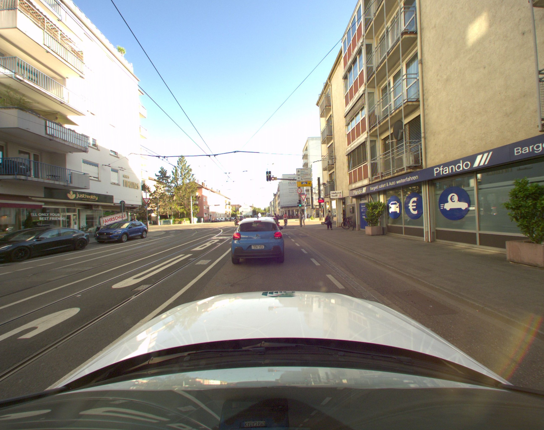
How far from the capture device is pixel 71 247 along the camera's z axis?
38.1ft

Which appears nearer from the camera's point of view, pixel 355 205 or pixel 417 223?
pixel 417 223

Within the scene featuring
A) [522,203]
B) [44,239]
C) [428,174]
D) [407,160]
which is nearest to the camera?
[522,203]

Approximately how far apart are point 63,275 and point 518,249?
11763 mm

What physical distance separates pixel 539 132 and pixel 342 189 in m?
12.8

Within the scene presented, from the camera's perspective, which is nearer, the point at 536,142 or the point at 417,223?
the point at 536,142

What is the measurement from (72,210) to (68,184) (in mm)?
6118

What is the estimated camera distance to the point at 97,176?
18153mm

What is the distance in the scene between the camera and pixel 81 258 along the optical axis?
29.1 ft

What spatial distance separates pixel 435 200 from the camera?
7973 millimetres

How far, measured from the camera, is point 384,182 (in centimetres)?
1041

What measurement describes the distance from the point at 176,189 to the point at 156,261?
69462 millimetres

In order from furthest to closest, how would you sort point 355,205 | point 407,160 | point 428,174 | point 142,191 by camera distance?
1. point 142,191
2. point 355,205
3. point 407,160
4. point 428,174

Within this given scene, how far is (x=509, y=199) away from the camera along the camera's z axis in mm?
4580

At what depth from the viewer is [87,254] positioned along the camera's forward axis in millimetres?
10126

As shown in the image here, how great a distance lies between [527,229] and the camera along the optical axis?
456 cm

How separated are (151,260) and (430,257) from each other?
30.0 feet

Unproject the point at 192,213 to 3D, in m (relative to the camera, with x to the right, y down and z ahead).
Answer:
(-25.28, -0.08, 61.96)

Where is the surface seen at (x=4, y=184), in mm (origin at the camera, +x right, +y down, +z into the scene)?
(-15473, -1641, 11626)

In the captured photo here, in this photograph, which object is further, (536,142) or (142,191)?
(142,191)

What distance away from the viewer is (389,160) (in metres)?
10.0

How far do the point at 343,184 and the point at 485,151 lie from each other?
11690 millimetres

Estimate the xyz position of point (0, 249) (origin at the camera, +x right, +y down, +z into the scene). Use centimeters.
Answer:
(-1165, 151, 862)
